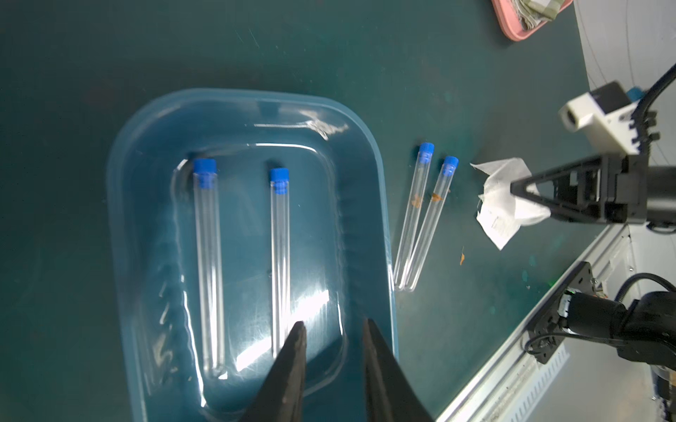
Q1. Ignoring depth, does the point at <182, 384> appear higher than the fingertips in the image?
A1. No

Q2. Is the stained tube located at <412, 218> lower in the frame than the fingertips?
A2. No

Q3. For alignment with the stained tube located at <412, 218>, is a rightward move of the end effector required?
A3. Yes

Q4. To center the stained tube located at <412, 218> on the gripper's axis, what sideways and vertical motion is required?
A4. Right 0.09 metres / down 0.05 metres

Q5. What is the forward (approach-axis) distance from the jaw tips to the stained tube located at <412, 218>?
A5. 0.17 metres

